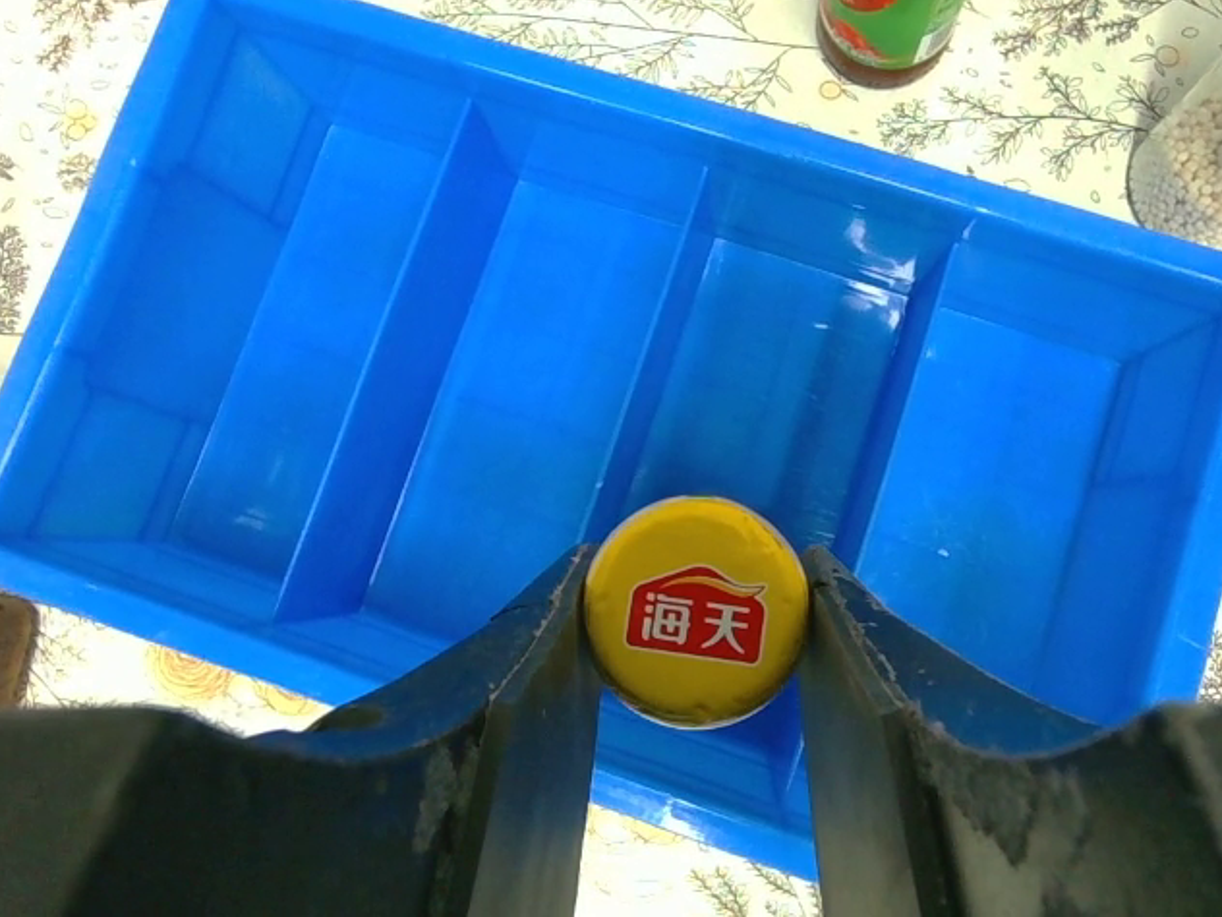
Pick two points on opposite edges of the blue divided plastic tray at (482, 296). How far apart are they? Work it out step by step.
Physical size ≈ 34.6 cm
Edges: (58, 271), (1217, 600)
Size in the image = sqrt((1217 - 58)^2 + (600 - 271)^2) = 1205 px
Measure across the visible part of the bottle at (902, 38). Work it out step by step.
Physical size ≈ 4.9 cm
Edges: (818, 38), (948, 38)
Size in the image = 948 - 818 = 130 px
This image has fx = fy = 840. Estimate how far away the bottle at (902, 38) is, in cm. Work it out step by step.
Distance = focal length * physical size / size in the image = 840 * 4.9 / 130 = 31.7 cm
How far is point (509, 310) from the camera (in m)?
0.32
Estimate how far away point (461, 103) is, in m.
0.28
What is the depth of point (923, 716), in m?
0.07
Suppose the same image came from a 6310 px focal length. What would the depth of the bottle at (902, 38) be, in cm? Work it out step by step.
Distance = focal length * physical size / size in the image = 6310 * 4.9 / 130 = 237.8 cm
